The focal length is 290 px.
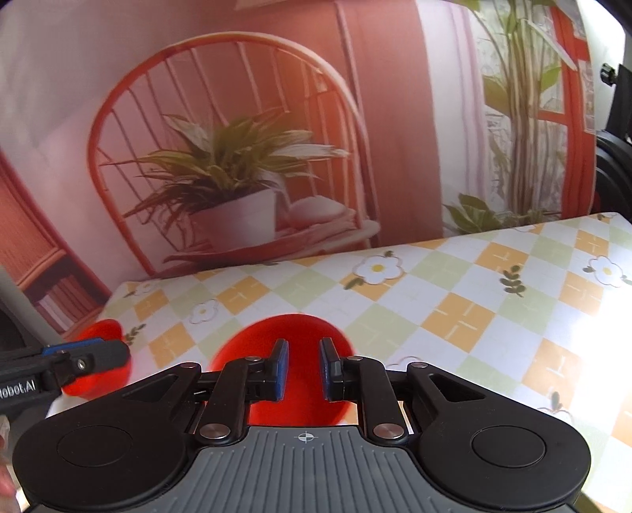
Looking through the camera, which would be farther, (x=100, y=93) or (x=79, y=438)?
(x=100, y=93)

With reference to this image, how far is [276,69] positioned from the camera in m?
0.30

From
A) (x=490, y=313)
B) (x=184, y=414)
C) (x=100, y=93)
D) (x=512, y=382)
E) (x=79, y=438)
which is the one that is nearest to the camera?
(x=79, y=438)

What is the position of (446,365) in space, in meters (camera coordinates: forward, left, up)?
(0.222, -0.124, -0.077)

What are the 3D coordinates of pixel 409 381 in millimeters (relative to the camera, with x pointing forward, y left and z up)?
(84, -33, -33)

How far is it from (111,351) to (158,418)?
135 millimetres

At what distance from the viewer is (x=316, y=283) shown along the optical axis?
0.35 m

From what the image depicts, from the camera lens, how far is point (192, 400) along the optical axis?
0.07 metres

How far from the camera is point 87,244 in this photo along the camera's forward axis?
1.432ft

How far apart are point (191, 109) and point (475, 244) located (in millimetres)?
403

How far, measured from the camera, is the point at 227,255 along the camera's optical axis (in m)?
0.49

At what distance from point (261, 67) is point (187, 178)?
0.633 feet

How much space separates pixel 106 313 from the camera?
0.43 metres

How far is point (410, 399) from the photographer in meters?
0.08

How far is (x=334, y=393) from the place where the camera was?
0.09 metres

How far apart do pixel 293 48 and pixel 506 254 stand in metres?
0.36

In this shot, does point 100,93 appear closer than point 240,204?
Yes
